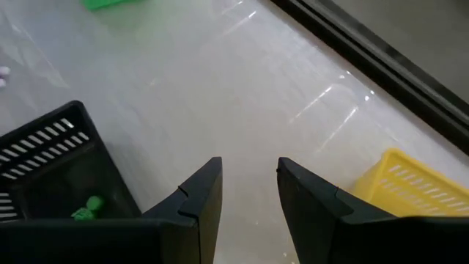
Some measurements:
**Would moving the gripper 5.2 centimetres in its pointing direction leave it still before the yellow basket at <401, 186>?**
yes

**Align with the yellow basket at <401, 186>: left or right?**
Easy: right.

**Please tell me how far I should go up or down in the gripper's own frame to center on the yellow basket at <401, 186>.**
Move the gripper 7.0 centimetres down.

